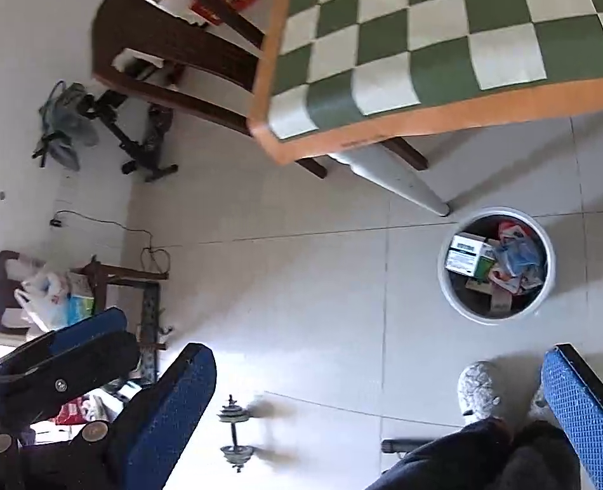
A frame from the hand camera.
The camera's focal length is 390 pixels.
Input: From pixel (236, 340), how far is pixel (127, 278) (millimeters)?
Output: 768 millimeters
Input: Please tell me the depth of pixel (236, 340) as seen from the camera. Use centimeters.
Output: 157.1 centimeters
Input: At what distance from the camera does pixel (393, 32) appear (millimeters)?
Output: 431 millimeters
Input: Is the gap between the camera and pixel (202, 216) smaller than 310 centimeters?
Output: yes
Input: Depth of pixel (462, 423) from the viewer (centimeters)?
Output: 95.6 centimeters
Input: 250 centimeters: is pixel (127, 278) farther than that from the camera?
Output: no
